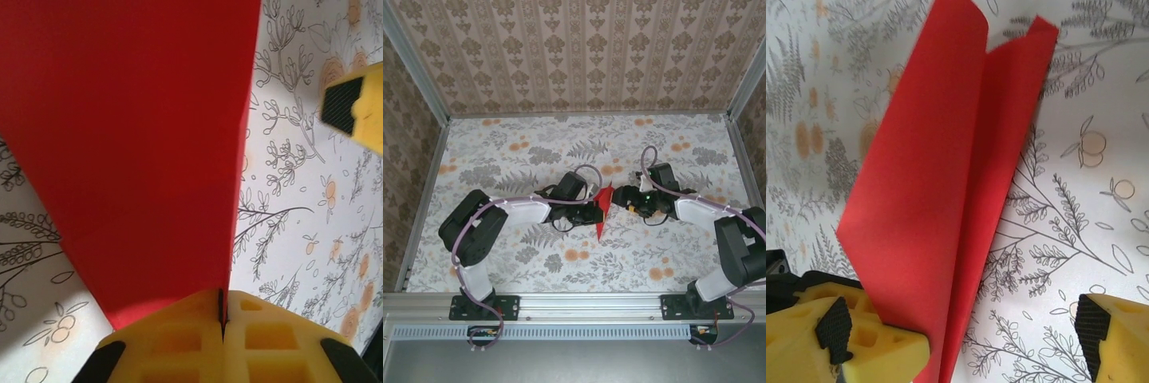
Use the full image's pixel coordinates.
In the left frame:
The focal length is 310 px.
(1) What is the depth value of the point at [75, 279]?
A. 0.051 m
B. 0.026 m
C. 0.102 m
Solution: C
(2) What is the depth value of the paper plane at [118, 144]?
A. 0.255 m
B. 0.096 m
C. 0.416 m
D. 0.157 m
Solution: B
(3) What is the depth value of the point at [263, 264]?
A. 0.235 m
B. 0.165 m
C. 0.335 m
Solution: B
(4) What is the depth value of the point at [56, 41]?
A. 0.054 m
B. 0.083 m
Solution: B
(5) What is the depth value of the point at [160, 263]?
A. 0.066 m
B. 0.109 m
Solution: B
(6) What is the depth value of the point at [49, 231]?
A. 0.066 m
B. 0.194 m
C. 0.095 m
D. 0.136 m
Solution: C
